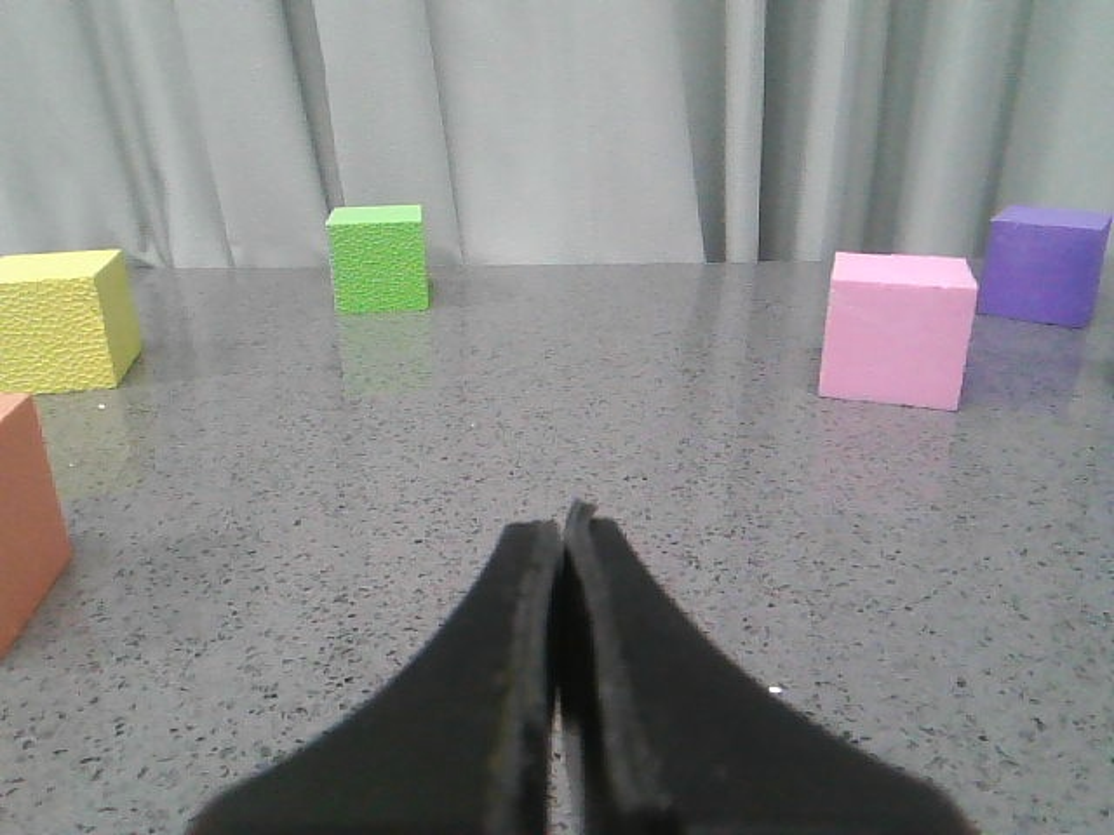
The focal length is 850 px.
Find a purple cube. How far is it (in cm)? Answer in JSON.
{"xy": [1041, 270], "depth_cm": 51.5}
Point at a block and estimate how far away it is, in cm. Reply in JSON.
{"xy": [899, 308], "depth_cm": 39.4}
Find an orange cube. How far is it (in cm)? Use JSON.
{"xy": [32, 526], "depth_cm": 27.3}
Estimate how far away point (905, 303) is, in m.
0.39
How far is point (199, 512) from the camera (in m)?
0.33
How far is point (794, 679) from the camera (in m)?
0.23
